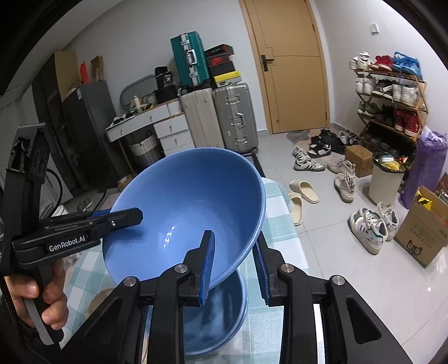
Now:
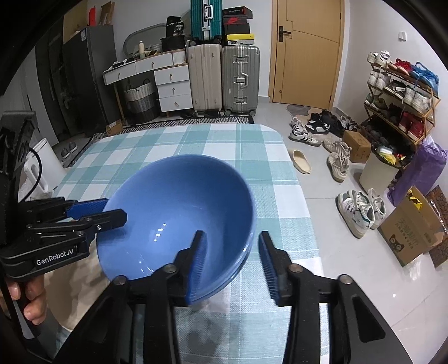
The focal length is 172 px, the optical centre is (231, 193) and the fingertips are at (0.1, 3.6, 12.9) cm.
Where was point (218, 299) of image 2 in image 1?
[231, 345]
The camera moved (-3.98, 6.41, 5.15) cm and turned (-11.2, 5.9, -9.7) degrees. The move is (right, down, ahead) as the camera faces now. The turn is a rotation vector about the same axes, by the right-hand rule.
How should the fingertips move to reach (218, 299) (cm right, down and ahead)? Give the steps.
In image 1: (231, 345)
Lens distortion: too large to triangulate
Estimated depth ≈ 18.4 cm
Right of the camera ≈ -1.7 cm
Down from the camera ≈ 13.2 cm
Offset = (right, down, depth) − fingertips = (-1.7, 13.2, 18.4) − (0.1, 3.6, 12.9) = (-1.8, 9.6, 5.5) cm
If I closed now, would that point be between the fingertips? no
